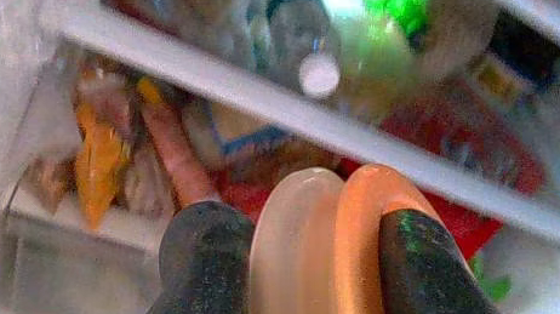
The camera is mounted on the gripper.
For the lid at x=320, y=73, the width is 31 mm.
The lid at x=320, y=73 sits 374 mm from the camera.
